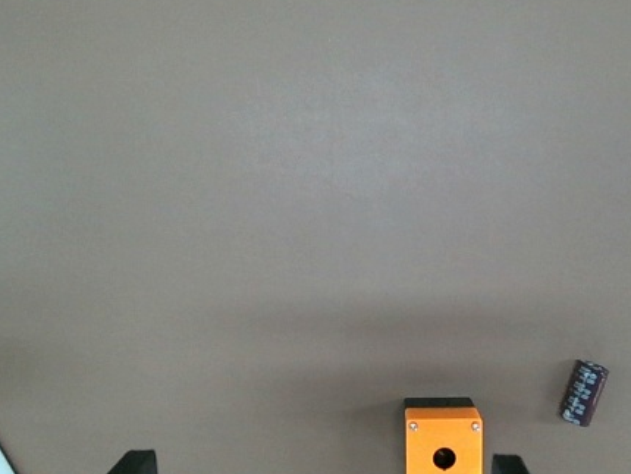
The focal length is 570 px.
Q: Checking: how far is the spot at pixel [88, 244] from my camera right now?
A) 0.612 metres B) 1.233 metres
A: A) 0.612 metres
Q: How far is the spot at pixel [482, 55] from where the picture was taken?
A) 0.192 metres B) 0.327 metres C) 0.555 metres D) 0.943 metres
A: C) 0.555 metres
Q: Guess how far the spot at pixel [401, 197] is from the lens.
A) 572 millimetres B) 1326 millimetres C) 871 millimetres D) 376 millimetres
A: A) 572 millimetres
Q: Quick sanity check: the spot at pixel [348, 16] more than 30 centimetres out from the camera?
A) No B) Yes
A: B) Yes
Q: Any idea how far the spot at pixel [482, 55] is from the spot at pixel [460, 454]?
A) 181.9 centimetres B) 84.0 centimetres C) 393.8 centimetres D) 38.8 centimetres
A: D) 38.8 centimetres
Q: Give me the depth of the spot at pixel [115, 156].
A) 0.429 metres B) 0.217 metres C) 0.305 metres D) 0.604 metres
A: D) 0.604 metres
